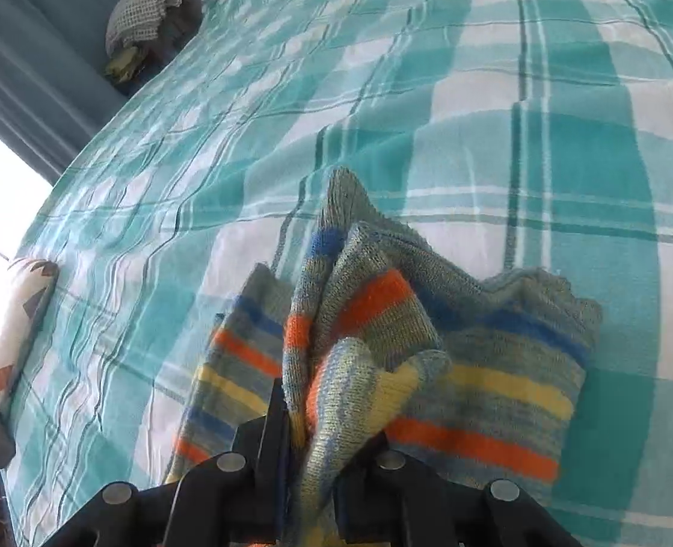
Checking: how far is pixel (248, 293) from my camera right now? 24.2 cm
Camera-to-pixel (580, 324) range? 14.1 cm
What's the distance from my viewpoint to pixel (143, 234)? 42.3 cm
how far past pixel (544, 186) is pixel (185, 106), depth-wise 45.5 cm
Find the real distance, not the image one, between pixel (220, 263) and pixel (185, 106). 52.1 cm
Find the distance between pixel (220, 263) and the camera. 31.3 cm
